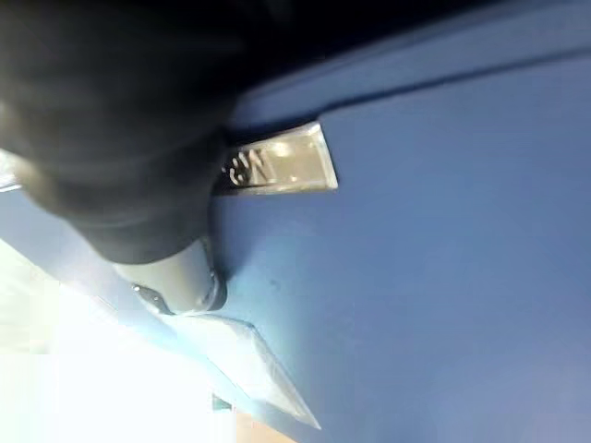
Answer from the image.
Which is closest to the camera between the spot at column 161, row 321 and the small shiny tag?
The small shiny tag, I think.
